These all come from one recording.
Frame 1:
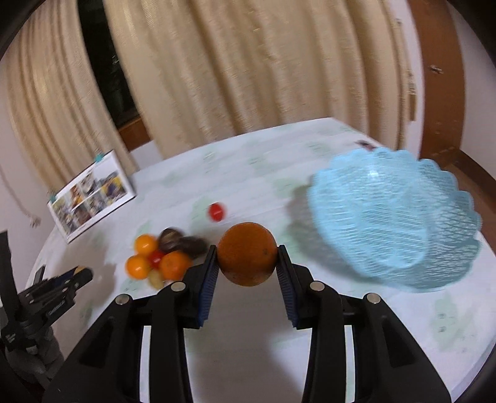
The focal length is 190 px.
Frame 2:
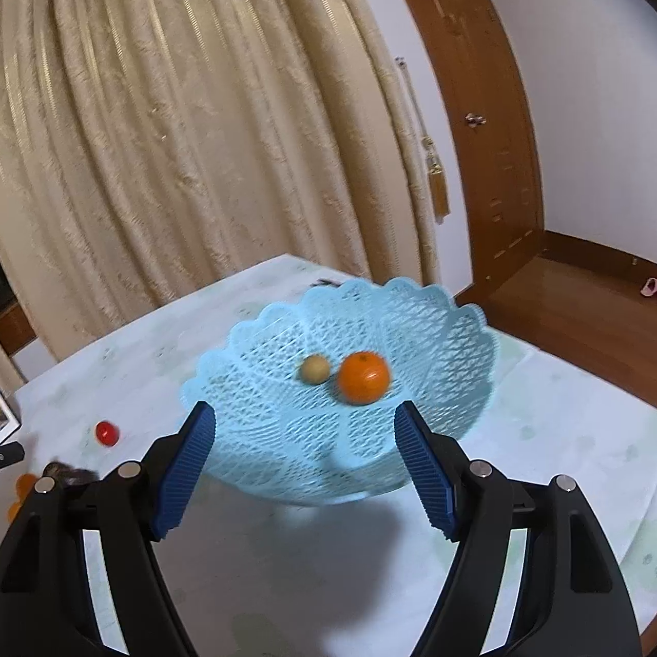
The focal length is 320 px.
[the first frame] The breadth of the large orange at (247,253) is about 36 mm.
